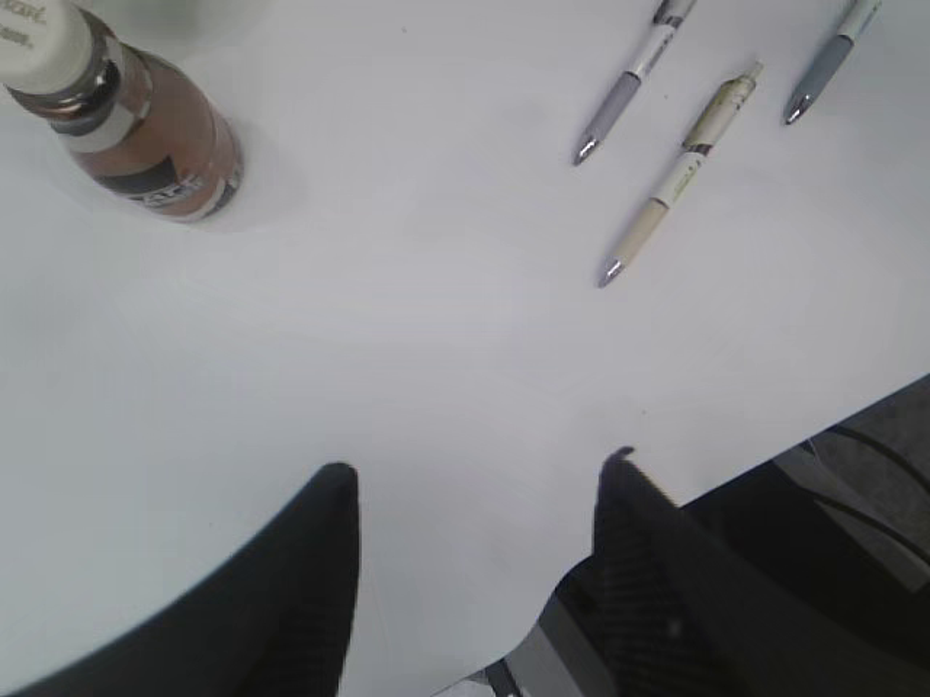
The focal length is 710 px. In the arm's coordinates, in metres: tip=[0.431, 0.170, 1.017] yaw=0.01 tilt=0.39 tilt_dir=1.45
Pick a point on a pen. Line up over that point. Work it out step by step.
Pen: pixel (737, 90)
Spot straight below the gripper: (444, 395)
Offset right in the picture ≈ 0.155 m
Offset up in the picture ≈ 0.163 m
Picture right, in the arm's axes = (cos(yaw), sin(yaw)) = (cos(0.01), sin(0.01)) = (1.000, 0.010)
Picture up, in the arm's axes = (-sin(yaw), cos(yaw)) = (-0.010, 1.000)
Move = offset right · picture right + offset up · picture up = 0.155 · (1.000, 0.010) + 0.163 · (-0.010, 1.000) = (0.153, 0.165) m
New position = tip + move = (0.431, 0.170) + (0.153, 0.165) = (0.584, 0.335) m
Distance to move = √(0.153² + 0.165²) = 0.225 m
Lined up to begin with (within 0.02 m)? 0.225 ≥ 0.02, so no
